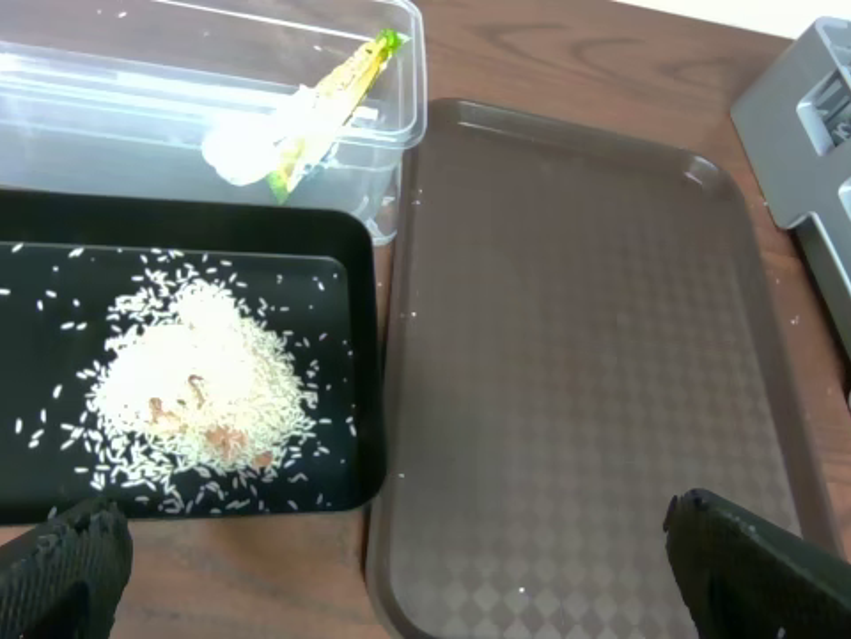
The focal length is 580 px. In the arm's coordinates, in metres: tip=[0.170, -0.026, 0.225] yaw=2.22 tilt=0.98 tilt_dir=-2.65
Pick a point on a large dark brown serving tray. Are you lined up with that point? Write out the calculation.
Large dark brown serving tray: pixel (593, 393)
Where the gripper would land if it went straight down: (291, 600)
Offset right in the image ≈ 0.189 m
Offset up in the image ≈ 0.129 m
Image right, in the arm's axes = (cos(yaw), sin(yaw)) = (cos(2.22), sin(2.22)) = (-0.605, 0.797)
Image up, in the arm's axes = (-sin(yaw), cos(yaw)) = (-0.797, -0.605)
Move = offset right × image right + offset up × image up = 0.189 × (-0.605, 0.797) + 0.129 × (-0.797, -0.605) = (-0.217, 0.073) m
New position = tip + move = (0.170, -0.026) + (-0.217, 0.073) = (-0.047, 0.047) m
Distance to move = √((-0.217)² + 0.073²) = 0.229 m
Lined up (within 0.02 m)? 0.229 ≥ 0.02, so no
